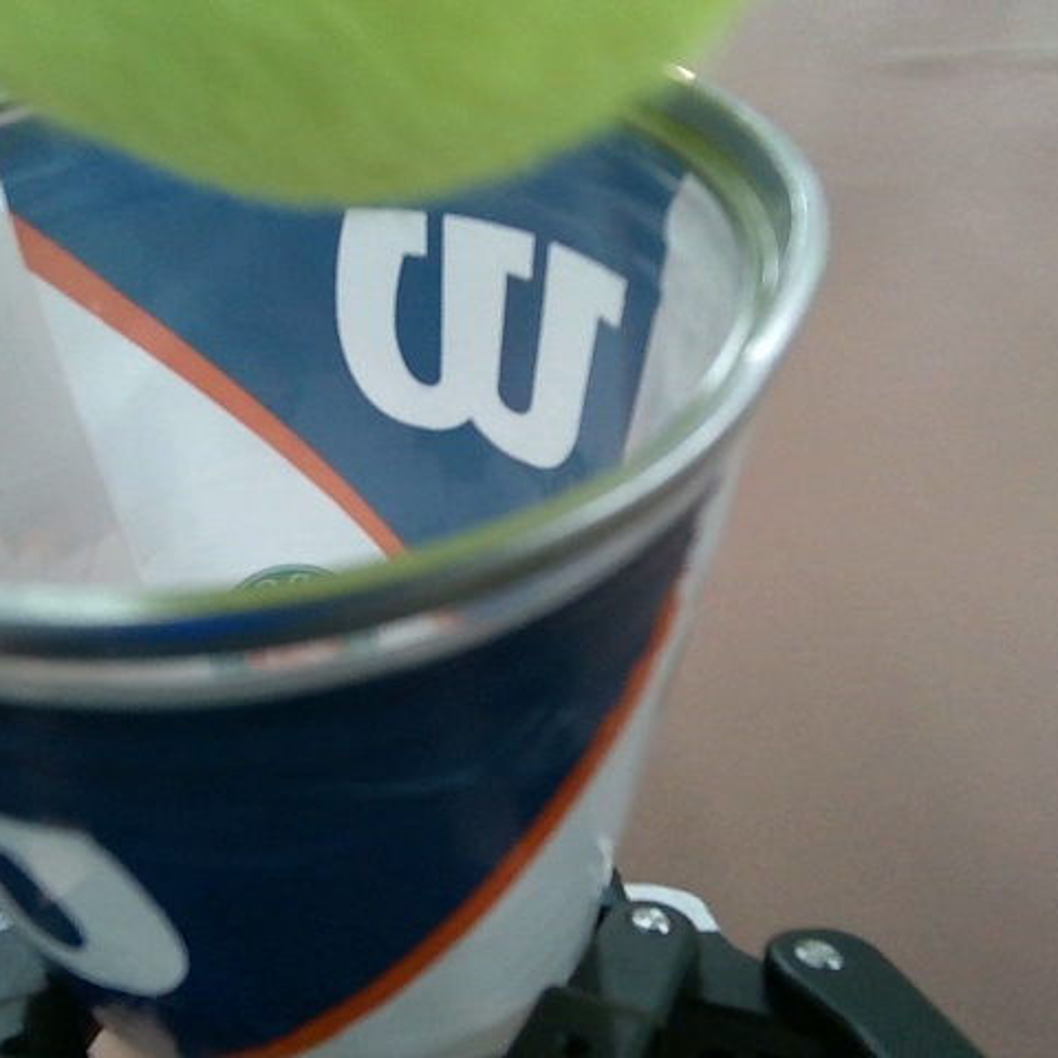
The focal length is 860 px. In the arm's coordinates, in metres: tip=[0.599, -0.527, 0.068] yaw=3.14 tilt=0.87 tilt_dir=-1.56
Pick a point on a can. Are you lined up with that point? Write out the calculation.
Can: pixel (243, 552)
Where the gripper would land if lowered vertically: (377, 981)
Offset right in the image ≈ -0.015 m
Offset up in the image ≈ 0.026 m
Image right, in the arm's axes = (cos(yaw), sin(yaw)) = (cos(3.14), sin(3.14)) = (-1.000, 0.002)
Image up, in the arm's axes = (-sin(yaw), cos(yaw)) = (-0.002, -1.000)
Move = offset right · image right + offset up · image up = -0.015 · (-1.000, 0.002) + 0.026 · (-0.002, -1.000) = (0.015, -0.026) m
Goal = tip + move = (0.599, -0.527) + (0.015, -0.026) = (0.614, -0.553) m
Distance to move = √(0.015² + (-0.026)²) = 0.030 m
Lined up (within 0.02 m)? 0.030 ≥ 0.02, so no
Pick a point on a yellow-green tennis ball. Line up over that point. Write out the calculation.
Yellow-green tennis ball: pixel (294, 100)
Where the gripper would land if lowered vertically: (377, 981)
Offset right in the image ≈ 0.003 m
Offset up in the image ≈ 0.019 m
Image right, in the arm's axes = (cos(yaw), sin(yaw)) = (cos(3.14), sin(3.14)) = (-1.000, 0.002)
Image up, in the arm's axes = (-sin(yaw), cos(yaw)) = (-0.002, -1.000)
Move = offset right · image right + offset up · image up = 0.003 · (-1.000, 0.002) + 0.019 · (-0.002, -1.000) = (-0.003, -0.019) m
Goal = tip + move = (0.599, -0.527) + (-0.003, -0.019) = (0.596, -0.546) m
Distance to move = √((-0.003)² + (-0.019)²) = 0.019 m
Lined up before the move (within 0.02 m)? 0.019 < 0.02, so yes
